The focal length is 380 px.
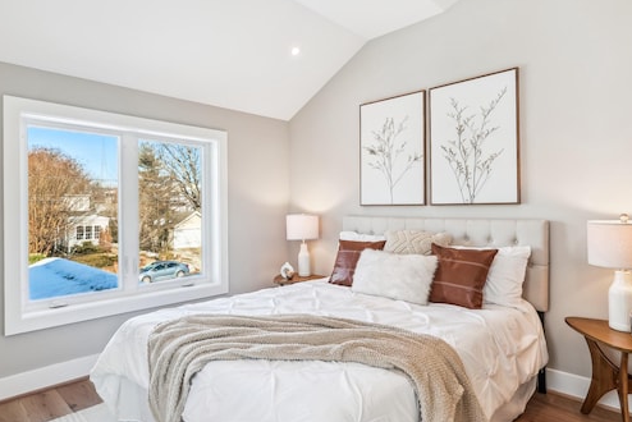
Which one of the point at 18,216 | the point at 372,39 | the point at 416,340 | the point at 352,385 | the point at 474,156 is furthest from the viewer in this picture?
the point at 372,39

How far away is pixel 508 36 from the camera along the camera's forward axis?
9.86 feet

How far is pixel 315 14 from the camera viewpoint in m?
3.29

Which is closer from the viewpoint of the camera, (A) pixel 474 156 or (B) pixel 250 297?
(B) pixel 250 297

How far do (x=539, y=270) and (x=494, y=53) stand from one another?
165 cm

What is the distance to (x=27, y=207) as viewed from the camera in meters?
2.62

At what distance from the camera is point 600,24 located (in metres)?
2.65

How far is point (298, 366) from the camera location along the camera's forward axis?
1.56m

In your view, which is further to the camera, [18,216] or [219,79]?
[219,79]

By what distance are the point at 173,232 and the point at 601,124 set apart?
11.4ft

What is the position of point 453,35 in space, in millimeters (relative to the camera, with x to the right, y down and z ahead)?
(1115, -1448, 3266)

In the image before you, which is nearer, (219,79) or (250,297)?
(250,297)

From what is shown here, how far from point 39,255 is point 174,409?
192 cm

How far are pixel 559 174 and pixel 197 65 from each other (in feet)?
9.54

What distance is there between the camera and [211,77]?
3419mm

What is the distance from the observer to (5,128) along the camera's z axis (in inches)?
96.4

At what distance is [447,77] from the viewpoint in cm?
331

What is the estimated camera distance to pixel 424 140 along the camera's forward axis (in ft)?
11.3

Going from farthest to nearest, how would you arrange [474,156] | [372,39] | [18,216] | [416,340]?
1. [372,39]
2. [474,156]
3. [18,216]
4. [416,340]

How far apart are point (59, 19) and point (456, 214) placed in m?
3.25

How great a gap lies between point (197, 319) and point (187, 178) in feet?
6.65

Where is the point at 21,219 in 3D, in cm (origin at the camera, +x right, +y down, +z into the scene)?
(-209, 6, 254)

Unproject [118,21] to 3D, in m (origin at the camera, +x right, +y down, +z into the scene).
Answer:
(-1.40, -1.34, 2.57)
